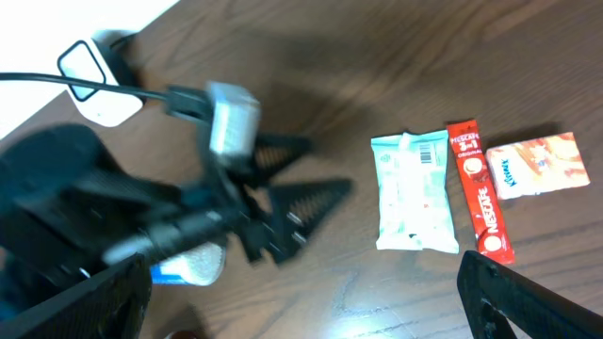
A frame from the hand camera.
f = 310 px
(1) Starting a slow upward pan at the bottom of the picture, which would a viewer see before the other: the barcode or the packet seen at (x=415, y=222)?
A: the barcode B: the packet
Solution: B
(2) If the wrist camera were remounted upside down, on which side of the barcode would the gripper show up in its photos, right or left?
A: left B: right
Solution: B
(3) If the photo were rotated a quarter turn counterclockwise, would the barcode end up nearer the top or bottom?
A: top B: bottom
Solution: A
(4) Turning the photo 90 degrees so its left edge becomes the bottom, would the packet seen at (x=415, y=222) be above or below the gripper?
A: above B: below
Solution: A
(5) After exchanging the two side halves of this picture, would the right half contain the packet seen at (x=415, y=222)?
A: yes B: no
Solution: B
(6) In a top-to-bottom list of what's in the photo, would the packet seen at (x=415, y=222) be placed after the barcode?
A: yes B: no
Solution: A
